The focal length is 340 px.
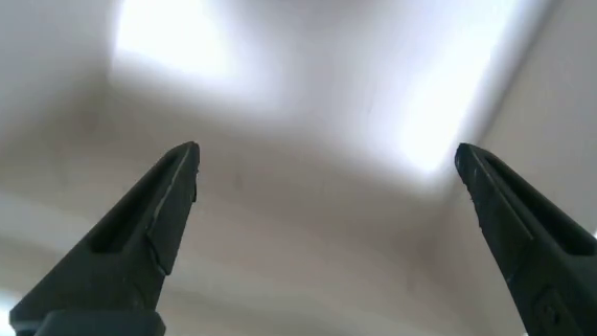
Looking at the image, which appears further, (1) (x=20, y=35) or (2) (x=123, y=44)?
(2) (x=123, y=44)

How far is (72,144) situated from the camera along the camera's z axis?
10.66 inches

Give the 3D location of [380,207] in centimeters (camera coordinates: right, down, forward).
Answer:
(7.9, 3.9, 33.3)

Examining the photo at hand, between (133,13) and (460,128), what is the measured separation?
0.298 meters

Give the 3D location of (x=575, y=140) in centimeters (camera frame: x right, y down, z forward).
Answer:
(16.2, -1.6, 19.5)

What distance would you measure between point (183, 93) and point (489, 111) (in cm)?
26.3

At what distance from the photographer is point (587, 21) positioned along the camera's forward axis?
8.23 inches

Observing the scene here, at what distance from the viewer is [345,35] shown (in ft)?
0.959

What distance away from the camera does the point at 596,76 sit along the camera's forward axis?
0.634 ft

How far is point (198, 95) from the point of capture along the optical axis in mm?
303

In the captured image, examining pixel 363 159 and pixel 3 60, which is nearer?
pixel 3 60

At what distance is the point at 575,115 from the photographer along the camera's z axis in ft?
0.656

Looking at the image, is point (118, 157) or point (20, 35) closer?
point (20, 35)

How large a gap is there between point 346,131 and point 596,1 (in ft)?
0.629

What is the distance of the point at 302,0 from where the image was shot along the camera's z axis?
11.16 inches

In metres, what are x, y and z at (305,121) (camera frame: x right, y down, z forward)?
(0.007, -0.042, 0.313)

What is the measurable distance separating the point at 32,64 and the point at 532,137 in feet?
1.078

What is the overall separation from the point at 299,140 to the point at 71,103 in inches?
7.30

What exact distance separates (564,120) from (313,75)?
0.187 metres

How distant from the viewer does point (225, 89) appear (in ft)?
0.993

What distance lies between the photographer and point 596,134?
184 millimetres
